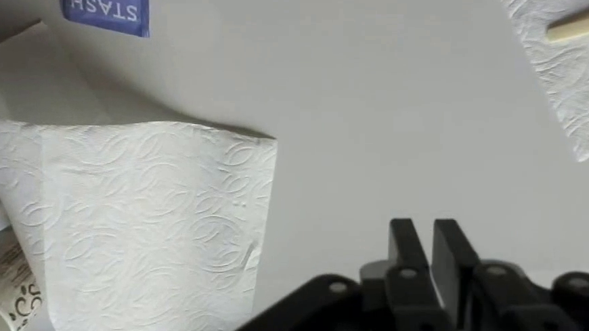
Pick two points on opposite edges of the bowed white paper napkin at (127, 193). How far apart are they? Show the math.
Real span ≈ 19.3 cm
Endpoints: (20, 240), (256, 138)
Span in the image = √((256 - 20)² + (240 - 138)²) = 257 px
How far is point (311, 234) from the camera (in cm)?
44.8
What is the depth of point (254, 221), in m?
0.44
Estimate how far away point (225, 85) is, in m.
0.39
